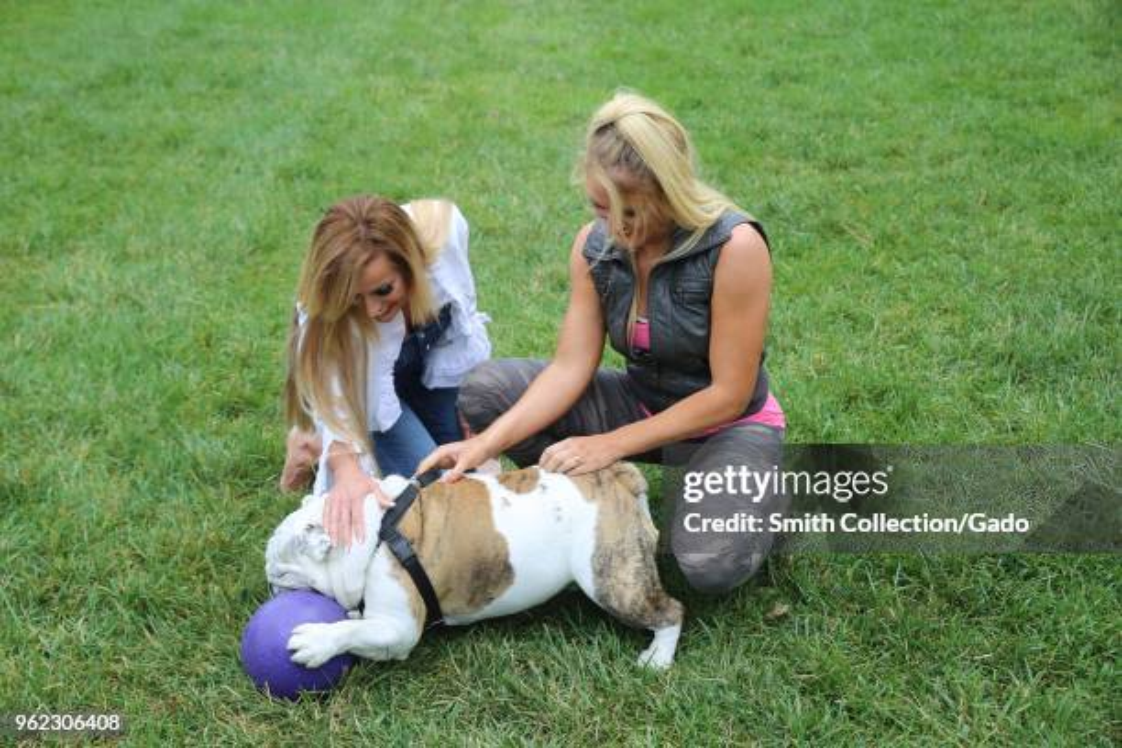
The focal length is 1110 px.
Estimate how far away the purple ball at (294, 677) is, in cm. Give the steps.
Edge pixels: (239, 658), (353, 659)
True size ≈ 31.0 cm
Size in pixels = √((353 − 239)² + (659 − 658)²) = 114 px
Depth = focal length × true size ÷ size in pixels = 1110 × 31.0 ÷ 114 = 301.8 cm
